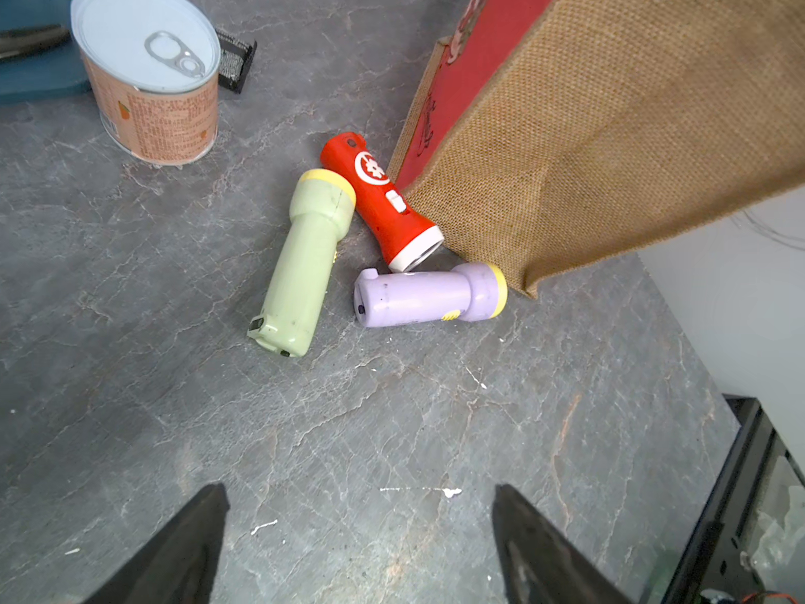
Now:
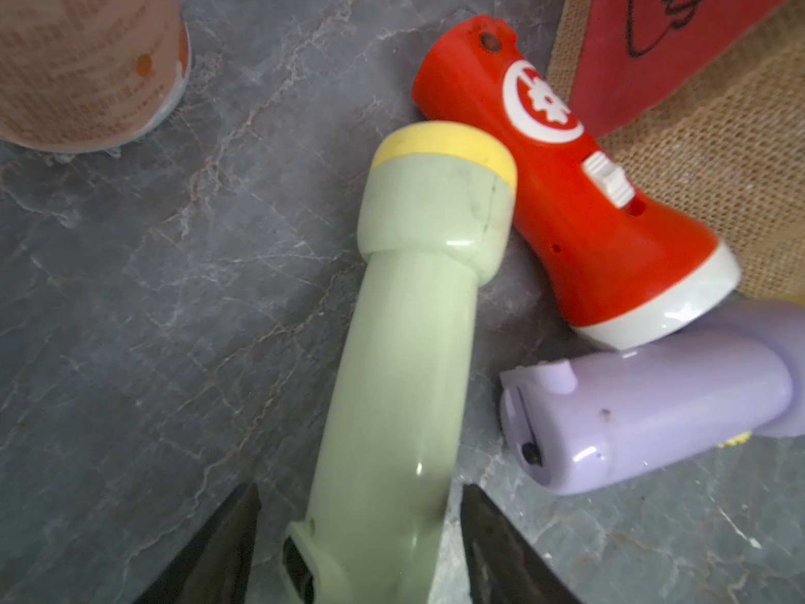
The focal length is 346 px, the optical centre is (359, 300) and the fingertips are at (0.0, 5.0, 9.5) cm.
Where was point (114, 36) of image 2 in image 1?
[198, 123]
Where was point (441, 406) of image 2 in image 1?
[317, 275]
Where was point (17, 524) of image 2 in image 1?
[130, 310]
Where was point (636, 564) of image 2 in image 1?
[419, 382]
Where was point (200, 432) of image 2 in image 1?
[212, 287]
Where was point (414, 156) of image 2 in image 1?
[312, 179]
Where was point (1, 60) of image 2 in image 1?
[159, 127]
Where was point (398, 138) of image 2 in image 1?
[307, 173]
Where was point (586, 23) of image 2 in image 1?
[411, 139]
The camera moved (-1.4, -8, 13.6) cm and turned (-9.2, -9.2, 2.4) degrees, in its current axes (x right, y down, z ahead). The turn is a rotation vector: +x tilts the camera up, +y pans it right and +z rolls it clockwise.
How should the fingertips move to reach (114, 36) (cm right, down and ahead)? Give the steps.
Same point in image 1: (198, 123)
Lens distortion: small
With the camera's turn undone = (198, 123) rotated by (9.2, 9.2, -2.4) degrees = (241, 67)
Parallax in x = 241 - 114 = 127 px
Pixels from centre = 241 - 359 = -118 px
Depth = (focal length * move right - pixels from centre * move ahead) / parallax = (346 * (-1.4) - (-118) * 13.6) / 127 = (-484.4 - (-1604.8)) / 127 = 1120.4 / 127 = 8.8 cm
Right of the camera ~ -6.3 cm
Down from the camera ~ -6.3 cm
Offset = (right, down, depth) - fingertips = (-6.3, -6.3, 8.8) - (0.0, 5.0, 9.5) = (-6.3, -11.3, -0.7) cm
Would the fingertips close on that exact spot? no
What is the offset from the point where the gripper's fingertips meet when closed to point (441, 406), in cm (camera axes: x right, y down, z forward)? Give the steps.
Same point in image 1: (317, 275)
Lens distortion: small
With the camera's turn undone = (317, 275) rotated by (9.2, 9.2, -2.4) degrees = (370, 219)
Parallax in y = 219 - 406 = -187 px
Pixels from centre = 219 - 300 = -81 px
Depth = (focal length * move down - pixels from centre * move ahead) / parallax = (346 * (-8) - (-81) * 13.6) / (-187) = (-2768 - (-1101.6)) / (-187) = -1666.4 / (-187) = 8.9 cm
Right of the camera = (x - centre x) * depth / focal length = (441 - 359) * 8.9 / 346 = 2.1 cm
Down from the camera = (y - centre y) * depth / focal length = (406 - 300) * 8.9 / 346 = 2.7 cm
Offset = (right, down, depth) - fingertips = (2.1, 2.7, 8.9) - (0.0, 5.0, 9.5) = (2.1, -2.3, -0.6) cm
Would the fingertips close on that exact spot? no
